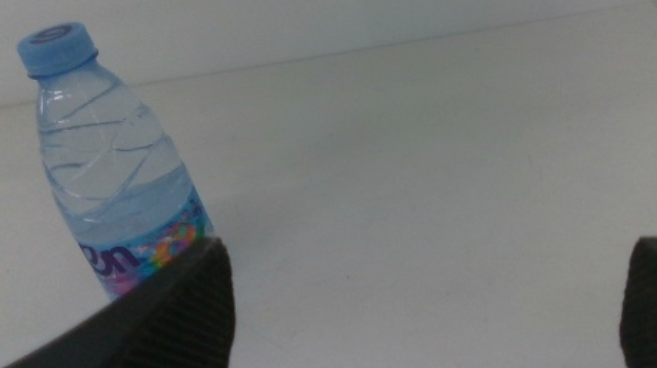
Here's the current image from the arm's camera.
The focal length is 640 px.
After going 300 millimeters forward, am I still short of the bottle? no
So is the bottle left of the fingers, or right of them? left
